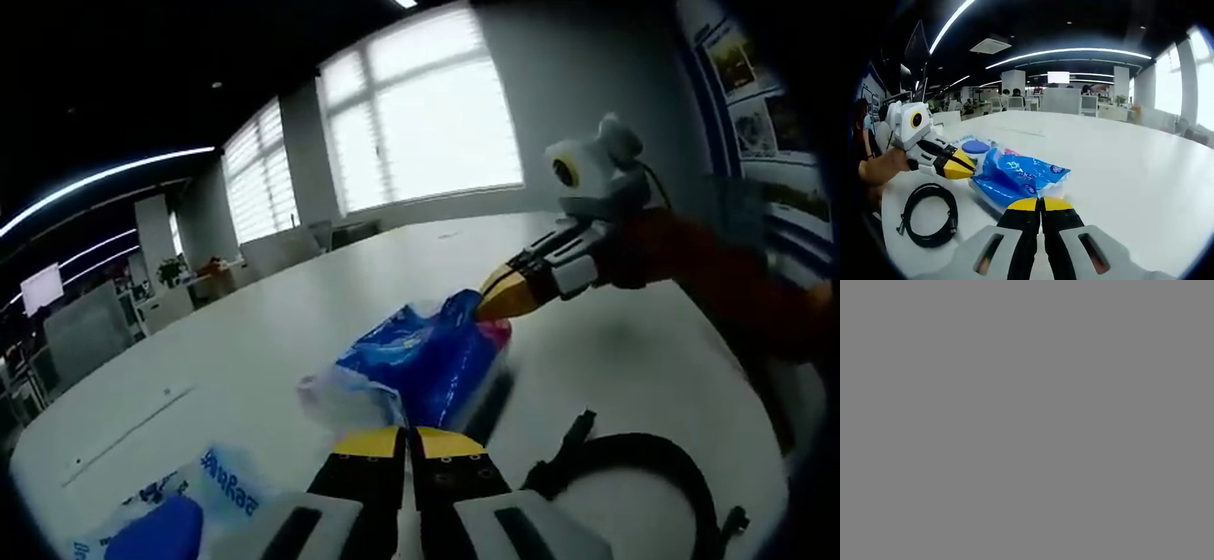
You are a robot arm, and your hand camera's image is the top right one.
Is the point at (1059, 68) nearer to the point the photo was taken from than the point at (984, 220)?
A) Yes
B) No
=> B) No
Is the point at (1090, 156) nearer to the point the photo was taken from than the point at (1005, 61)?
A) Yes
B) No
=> A) Yes
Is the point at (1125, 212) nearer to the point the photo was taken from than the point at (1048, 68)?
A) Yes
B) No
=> A) Yes
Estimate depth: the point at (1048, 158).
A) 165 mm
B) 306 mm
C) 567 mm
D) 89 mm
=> B) 306 mm
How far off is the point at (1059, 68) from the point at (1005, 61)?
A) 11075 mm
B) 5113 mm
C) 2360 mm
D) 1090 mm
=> C) 2360 mm
